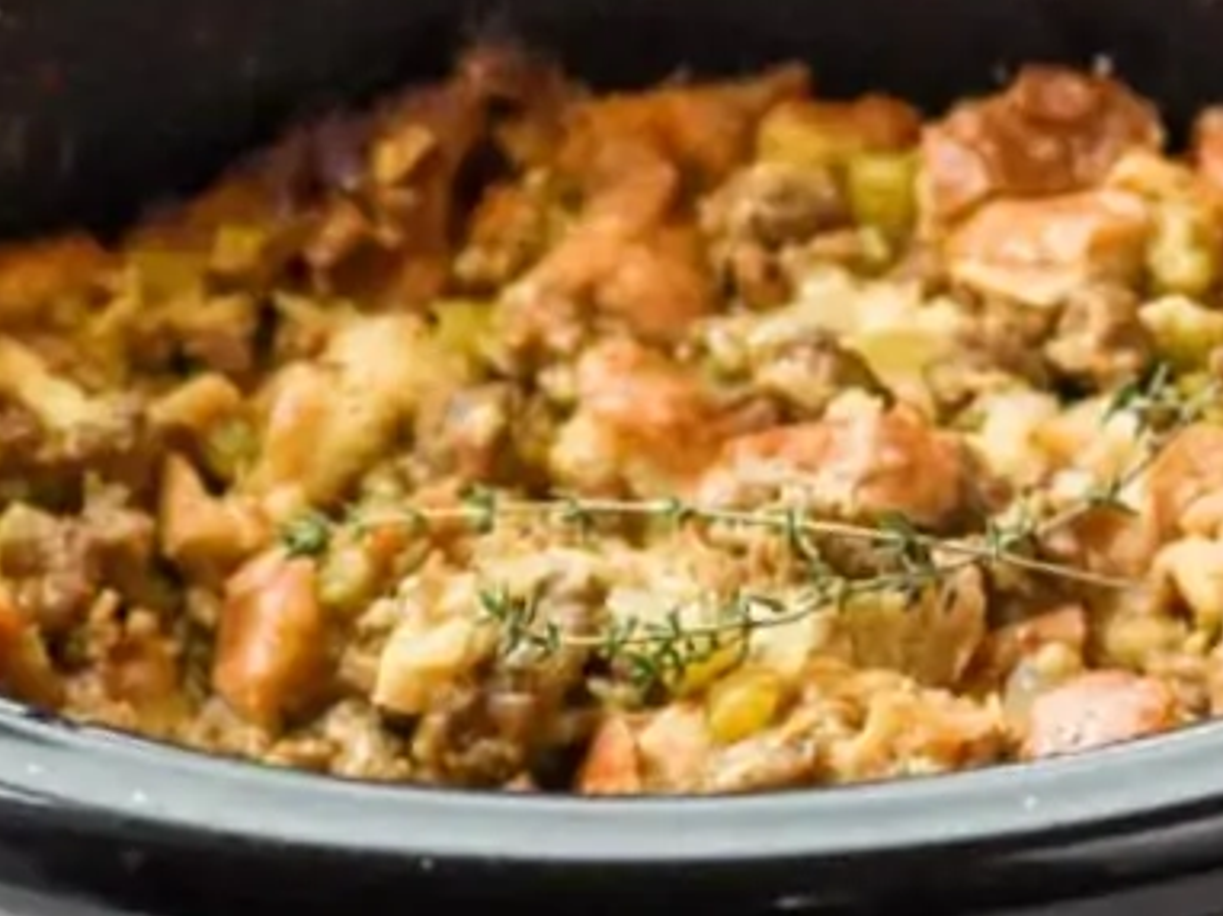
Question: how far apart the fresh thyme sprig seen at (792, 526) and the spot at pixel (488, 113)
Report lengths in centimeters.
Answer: 12.8 centimetres

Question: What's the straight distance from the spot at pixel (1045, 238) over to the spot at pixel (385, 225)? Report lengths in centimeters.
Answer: 9.2 centimetres

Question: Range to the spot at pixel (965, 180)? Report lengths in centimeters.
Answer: 115.4 centimetres

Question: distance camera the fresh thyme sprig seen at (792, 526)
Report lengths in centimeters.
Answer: 106.0 centimetres

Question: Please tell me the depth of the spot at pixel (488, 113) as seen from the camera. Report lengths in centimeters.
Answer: 116.4 centimetres

